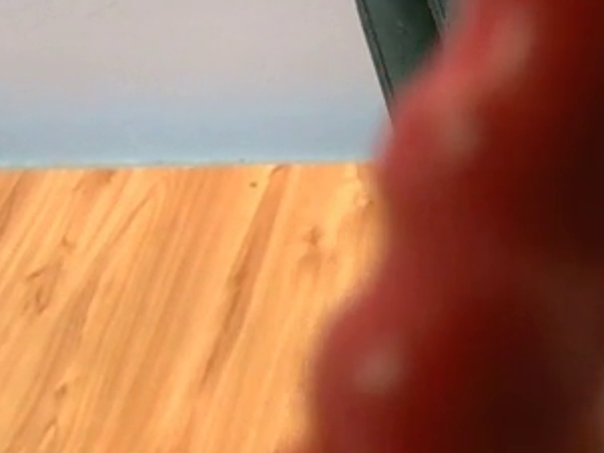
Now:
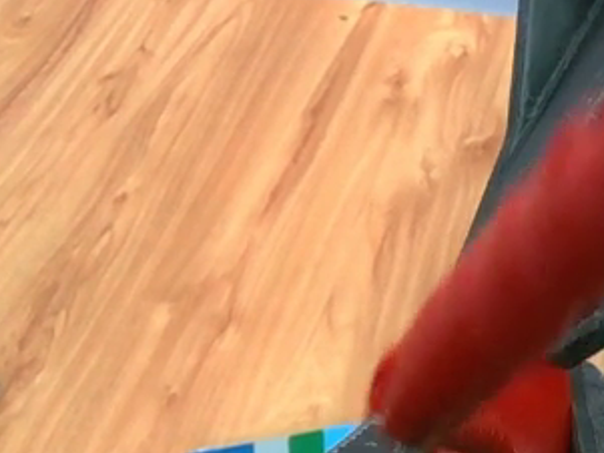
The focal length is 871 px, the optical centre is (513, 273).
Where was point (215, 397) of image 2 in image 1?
out of view
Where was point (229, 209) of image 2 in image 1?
[168, 385]
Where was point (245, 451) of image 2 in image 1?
out of view
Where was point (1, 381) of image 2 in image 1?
out of view
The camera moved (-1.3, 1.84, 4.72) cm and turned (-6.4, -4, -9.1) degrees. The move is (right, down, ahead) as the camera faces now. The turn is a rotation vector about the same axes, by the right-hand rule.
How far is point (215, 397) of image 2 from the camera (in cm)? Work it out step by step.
Match in image 1: out of view, so can't triangulate
Depth by eye: about 53.6 cm
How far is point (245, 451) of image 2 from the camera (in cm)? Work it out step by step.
Match in image 1: out of view, so can't triangulate
Depth by eye: about 48.1 cm
